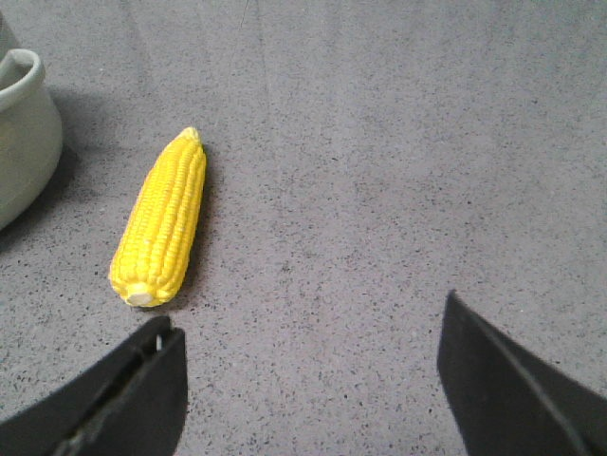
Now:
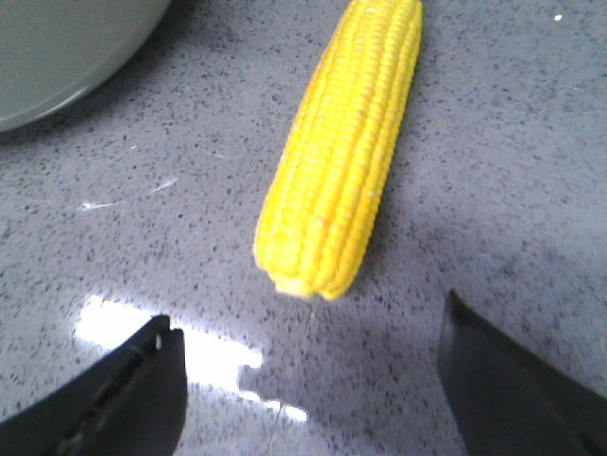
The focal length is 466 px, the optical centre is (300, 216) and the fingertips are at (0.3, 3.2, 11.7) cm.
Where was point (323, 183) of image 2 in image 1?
[148, 225]
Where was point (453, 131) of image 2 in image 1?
[240, 209]
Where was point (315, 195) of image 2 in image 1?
[143, 231]
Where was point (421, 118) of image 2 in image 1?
[220, 207]
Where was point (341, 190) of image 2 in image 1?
[160, 227]
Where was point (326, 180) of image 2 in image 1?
[150, 223]
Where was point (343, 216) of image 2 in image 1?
[163, 238]
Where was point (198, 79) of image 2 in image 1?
[72, 219]
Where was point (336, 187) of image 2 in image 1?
[156, 225]
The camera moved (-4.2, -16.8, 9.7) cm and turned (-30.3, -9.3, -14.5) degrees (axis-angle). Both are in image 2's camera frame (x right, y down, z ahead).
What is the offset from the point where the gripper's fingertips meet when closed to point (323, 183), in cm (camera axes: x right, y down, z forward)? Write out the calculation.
In image 1: (148, 225)
Lens distortion: small
Corrected for the turn = (148, 225) rotated by (30.3, 9.3, 14.5) degrees = (249, -73)
Shift in y = -73 - 183 = -256 px
Pixels from centre = -73 - 216 = -289 px
Depth = (focal length · move down - pixels from centre · move ahead) / shift = (466 · (-16.8) - (-289) · 9.7) / (-256) = (-7828.8 - (-2803.3)) / (-256) = -5025.5 / (-256) = 19.6 cm
Right of the camera = (x - centre x) · depth / focal length = (323 - 300) · 19.6 / 466 = 1.0 cm
Down from the camera = (y - centre y) · depth / focal length = (183 - 216) · 19.6 / 466 = -1.4 cm
Offset = (right, down, depth) - fingertips = (1.0, -1.4, 19.6) - (0.3, 3.2, 11.7) = (0.7, -4.6, 7.9) cm
Between the fingers? no
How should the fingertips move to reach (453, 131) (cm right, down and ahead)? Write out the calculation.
In image 1: (240, 209)
Lens distortion: small
Corrected for the turn = (240, 209) rotated by (30.3, 9.3, 14.5) degrees = (353, -70)
Shift in y = -70 - 131 = -201 px
Pixels from centre = -70 - 216 = -286 px
Depth = (focal length · move down - pixels from centre · move ahead) / shift = (466 · (-16.8) - (-286) · 9.7) / (-201) = (-7828.8 - (-2774.2)) / (-201) = -5054.6 / (-201) = 25.1 cm
Right of the camera = (x - centre x) · depth / focal length = (453 - 300) · 25.1 / 466 = 8.2 cm
Down from the camera = (y - centre y) · depth / focal length = (131 - 216) · 25.1 / 466 = -4.6 cm
Offset = (right, down, depth) - fingertips = (8.2, -4.6, 25.1) - (0.3, 3.2, 11.7) = (7.9, -7.8, 13.4) cm
Between the fingers? no
